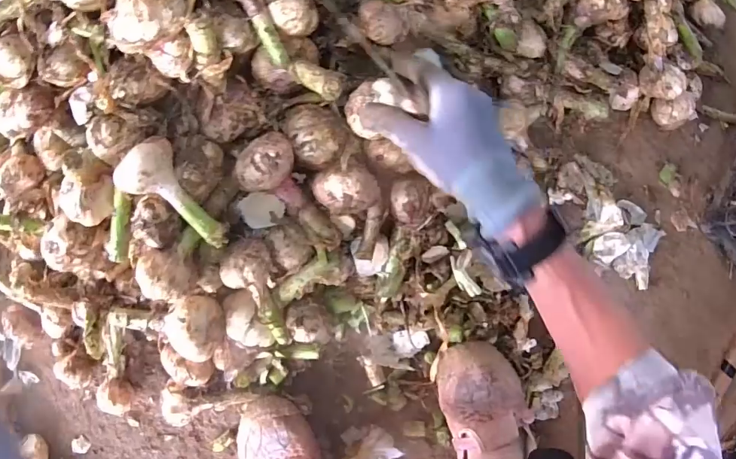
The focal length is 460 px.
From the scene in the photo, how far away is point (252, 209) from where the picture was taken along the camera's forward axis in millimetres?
408

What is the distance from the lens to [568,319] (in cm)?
29.6

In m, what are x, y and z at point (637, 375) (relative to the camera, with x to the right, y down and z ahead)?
(0.187, 0.095, 0.270)

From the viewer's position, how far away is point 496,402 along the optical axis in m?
0.461

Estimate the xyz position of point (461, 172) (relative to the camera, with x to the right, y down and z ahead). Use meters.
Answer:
(0.062, -0.039, 0.306)

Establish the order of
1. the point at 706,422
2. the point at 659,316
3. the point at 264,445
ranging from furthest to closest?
the point at 659,316 → the point at 264,445 → the point at 706,422

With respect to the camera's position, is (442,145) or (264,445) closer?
(442,145)

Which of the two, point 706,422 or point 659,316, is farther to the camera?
point 659,316

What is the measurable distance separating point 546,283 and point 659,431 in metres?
0.130

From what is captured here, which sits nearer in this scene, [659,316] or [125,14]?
[125,14]

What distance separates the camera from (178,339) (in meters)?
0.402

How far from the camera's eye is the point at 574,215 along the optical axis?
1.738 ft

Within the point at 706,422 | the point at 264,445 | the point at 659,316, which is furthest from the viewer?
the point at 659,316

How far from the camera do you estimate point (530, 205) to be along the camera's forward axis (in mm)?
301

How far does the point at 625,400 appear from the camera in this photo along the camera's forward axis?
267 mm

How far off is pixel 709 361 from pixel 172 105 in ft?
2.363

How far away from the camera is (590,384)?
0.294 metres

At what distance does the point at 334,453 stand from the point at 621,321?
0.359 metres

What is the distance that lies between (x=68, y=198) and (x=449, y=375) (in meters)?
0.417

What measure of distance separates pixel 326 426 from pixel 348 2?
457mm

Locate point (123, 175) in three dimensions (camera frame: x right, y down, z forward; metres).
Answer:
(-0.190, -0.048, 0.327)

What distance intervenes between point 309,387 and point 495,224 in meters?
0.305

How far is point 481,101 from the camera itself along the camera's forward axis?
1.004ft
